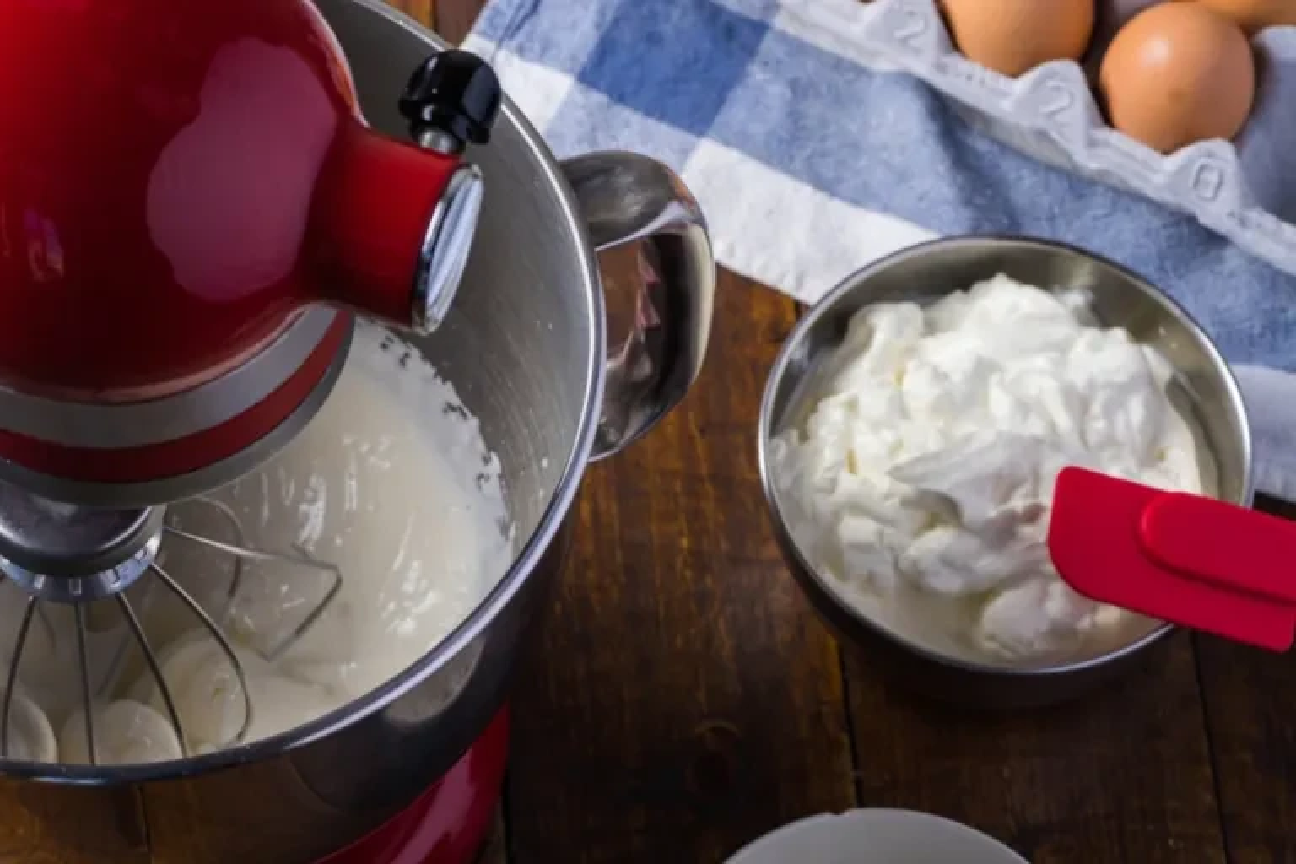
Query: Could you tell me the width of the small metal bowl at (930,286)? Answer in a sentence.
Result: To grasp the small metal bowl at (930,286), the gripper must open about 11.9 cm.
